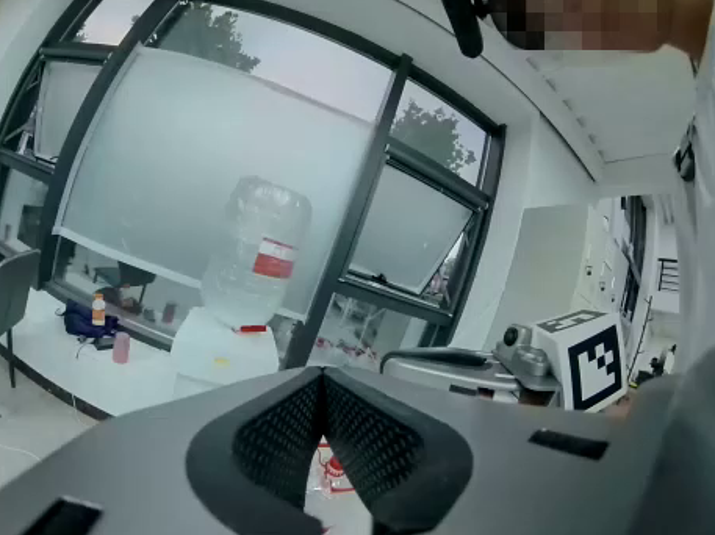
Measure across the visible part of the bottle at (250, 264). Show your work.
Actual span ≈ 42.5 cm
Edges: (230, 325), (278, 184)
Span in the image = sqrt((278 - 230)^2 + (325 - 184)^2) = 149 px
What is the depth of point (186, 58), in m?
1.067
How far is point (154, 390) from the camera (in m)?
0.817
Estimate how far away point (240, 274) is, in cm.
61.1
